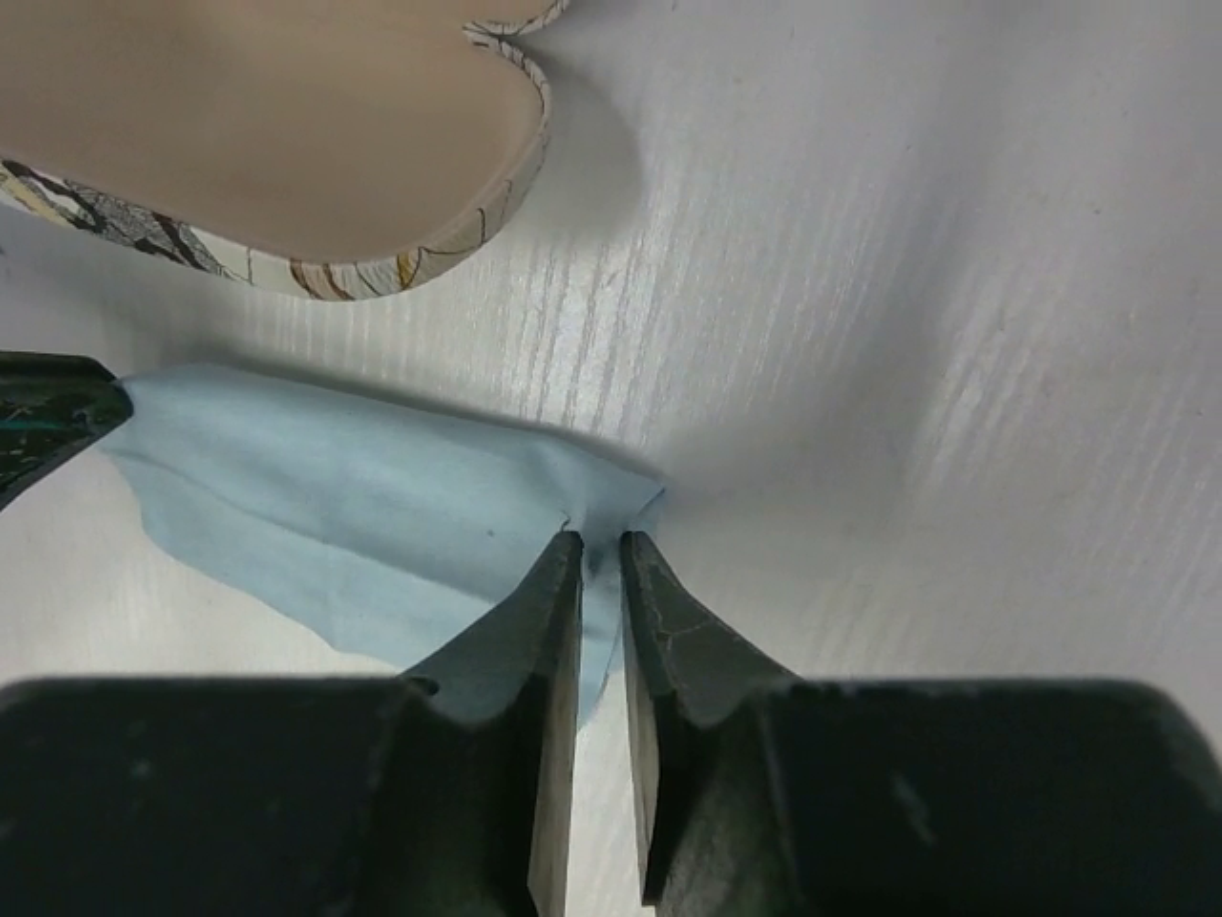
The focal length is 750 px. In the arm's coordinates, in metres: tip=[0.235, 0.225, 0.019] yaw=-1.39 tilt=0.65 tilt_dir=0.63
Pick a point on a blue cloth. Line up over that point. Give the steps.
Blue cloth: at (379, 520)
Going straight down, the gripper lands at: (611, 533)
Error right in the image ≈ -0.056 m
Error up in the image ≈ -0.004 m
Image right, in the arm's axes = (cos(yaw), sin(yaw)) = (cos(-1.39), sin(-1.39)) = (0.180, -0.984)
Image up, in the arm's axes = (-sin(yaw), cos(yaw)) = (0.984, 0.180)
Move = error right × image right + error up × image up = -0.056 × (0.180, -0.984) + (-0.004) × (0.984, 0.180) = (-0.014, 0.054) m
New position = tip + move = (0.235, 0.225) + (-0.014, 0.054) = (0.221, 0.279) m
Distance to move = √((-0.014)² + 0.054²) = 0.056 m
Lined up already (within 0.02 m)? 0.056 ≥ 0.02, so no
